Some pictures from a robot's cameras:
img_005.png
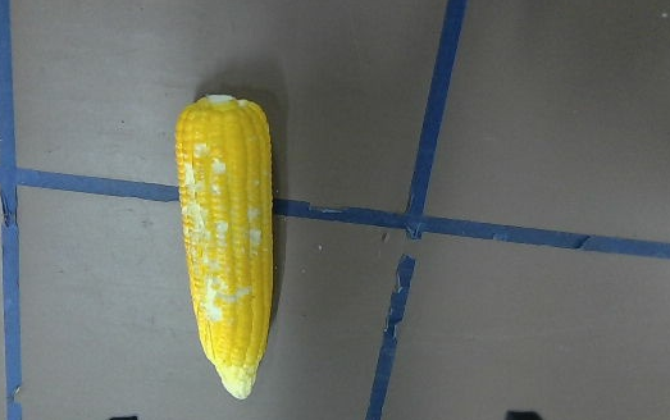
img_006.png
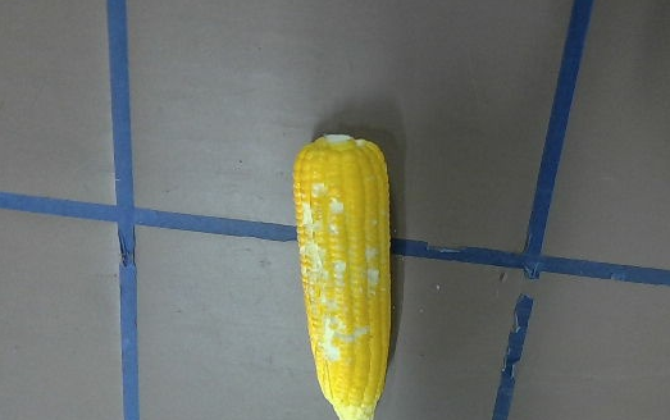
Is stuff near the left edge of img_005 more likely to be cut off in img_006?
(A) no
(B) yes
(A) no
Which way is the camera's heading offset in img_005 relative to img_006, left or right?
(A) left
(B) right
(B) right
